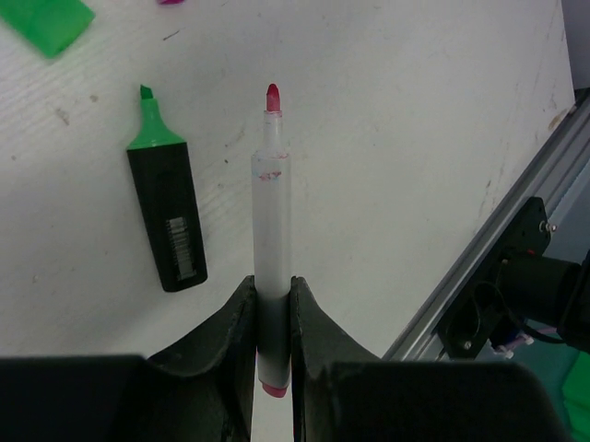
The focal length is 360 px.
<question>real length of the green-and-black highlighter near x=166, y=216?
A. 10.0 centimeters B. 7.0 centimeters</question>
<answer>A</answer>
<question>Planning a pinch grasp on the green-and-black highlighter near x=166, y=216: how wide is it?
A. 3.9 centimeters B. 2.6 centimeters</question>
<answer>B</answer>
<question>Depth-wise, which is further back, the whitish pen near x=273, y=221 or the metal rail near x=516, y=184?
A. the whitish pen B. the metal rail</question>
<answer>B</answer>
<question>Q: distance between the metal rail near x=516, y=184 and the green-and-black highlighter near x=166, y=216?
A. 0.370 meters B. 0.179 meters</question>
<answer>A</answer>
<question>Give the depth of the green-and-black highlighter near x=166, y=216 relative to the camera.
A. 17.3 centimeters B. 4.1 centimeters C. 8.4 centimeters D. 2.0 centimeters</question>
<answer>A</answer>
